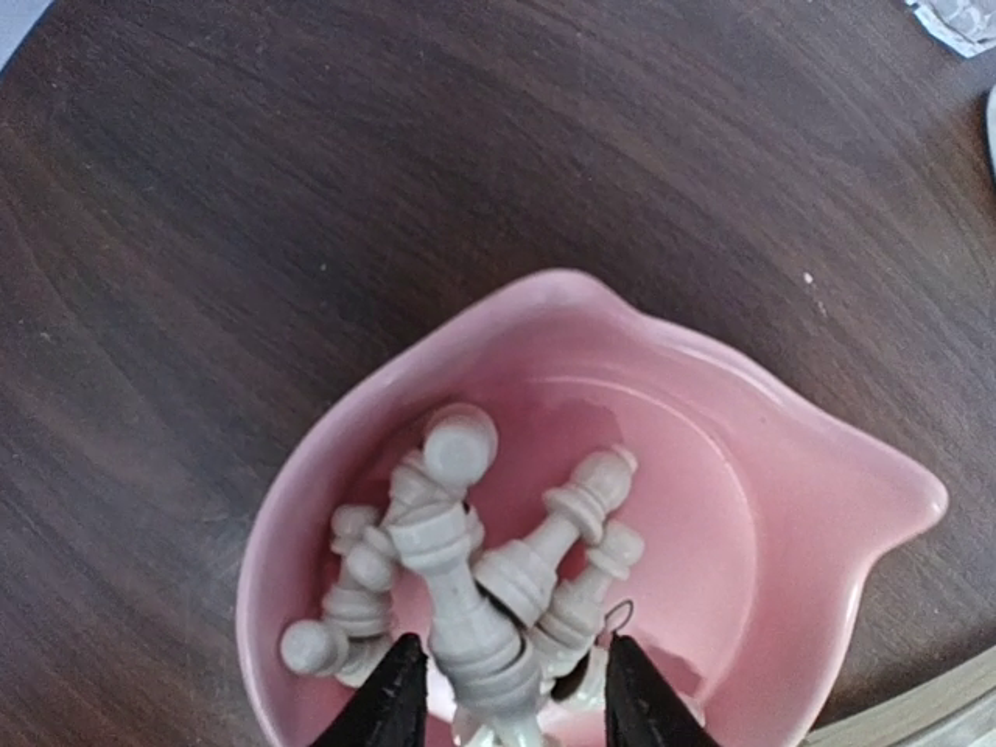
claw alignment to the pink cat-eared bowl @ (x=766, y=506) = 2 inches to the right; 1 inch up
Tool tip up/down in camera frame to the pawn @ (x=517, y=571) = up
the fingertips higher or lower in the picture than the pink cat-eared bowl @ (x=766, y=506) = lower
